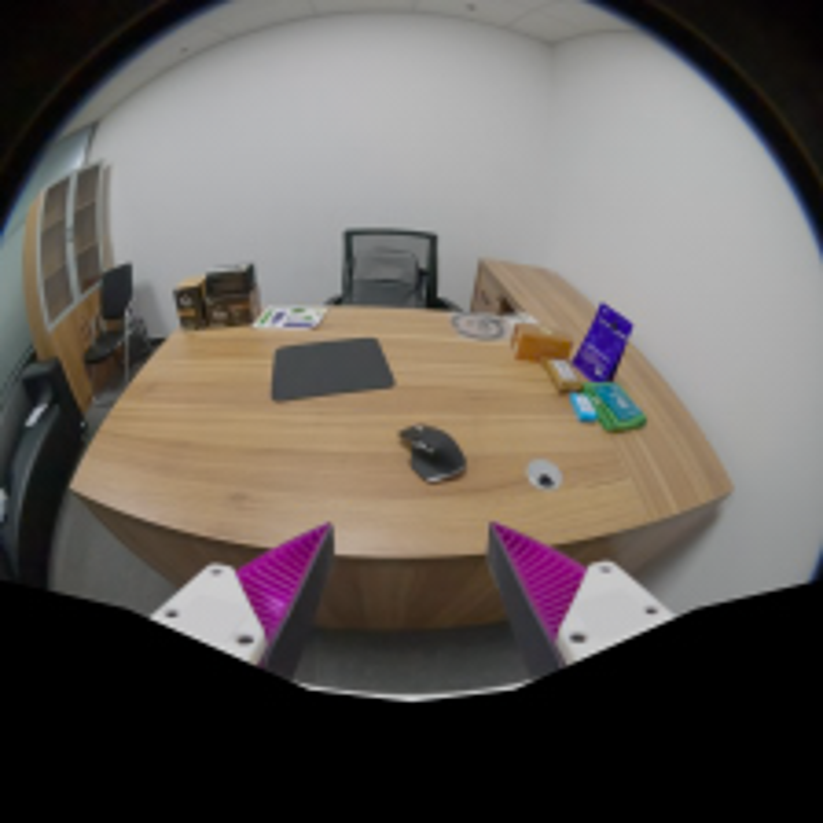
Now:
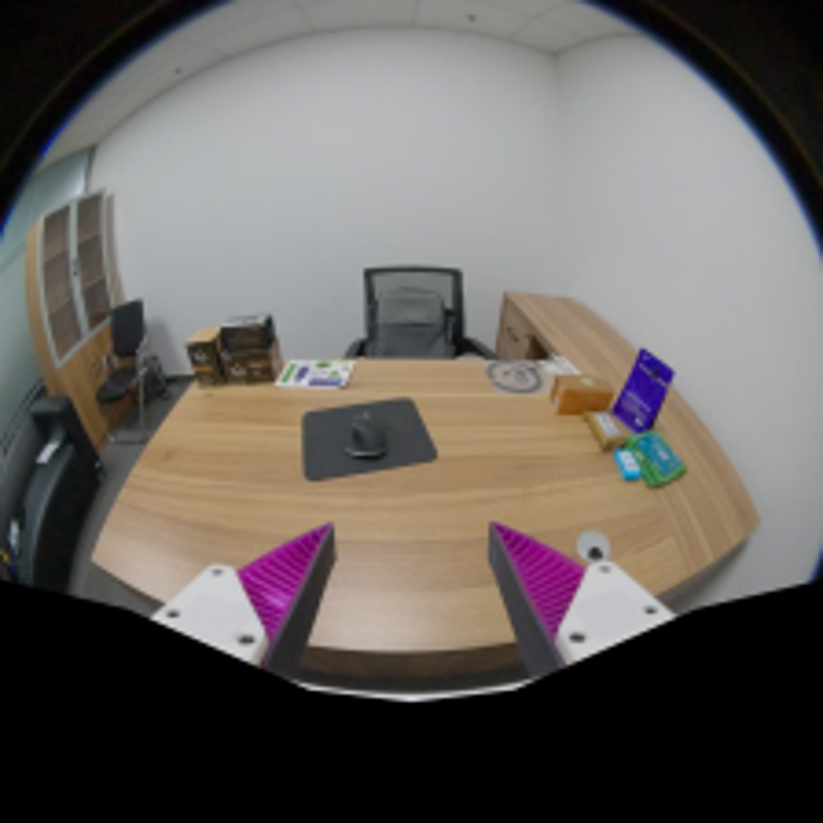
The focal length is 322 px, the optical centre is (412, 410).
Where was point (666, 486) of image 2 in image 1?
[625, 433]
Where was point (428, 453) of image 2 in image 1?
[386, 382]
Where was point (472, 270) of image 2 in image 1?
[450, 241]
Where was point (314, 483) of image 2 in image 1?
[279, 404]
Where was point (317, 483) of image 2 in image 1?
[282, 404]
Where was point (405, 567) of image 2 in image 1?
[356, 475]
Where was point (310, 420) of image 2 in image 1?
[281, 354]
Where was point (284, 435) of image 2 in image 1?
[257, 366]
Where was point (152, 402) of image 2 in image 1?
[136, 362]
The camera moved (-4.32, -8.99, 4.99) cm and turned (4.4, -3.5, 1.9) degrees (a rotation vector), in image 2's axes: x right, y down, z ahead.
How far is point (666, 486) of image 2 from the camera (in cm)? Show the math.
In image 1: (625, 433)
Lens distortion: too large to triangulate
Depth by eye ≈ 53.6 cm
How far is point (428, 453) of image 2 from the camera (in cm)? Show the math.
In image 1: (386, 382)
Lens distortion: small
Without the rotation = (386, 382) rotated by (-4.4, 3.5, -1.9) degrees = (405, 407)
Shift in y = 407 − 453 = -46 px
Pixels from centre = 407 − 410 = -3 px
Depth = (focal length × move down − pixels from centre × move ahead) / shift = (322 × (-8.99) − (-3) × 4.99) / (-46) = (-2894.78 − (-14.97)) / (-46) = -2879.81 / (-46) = 62.6 cm
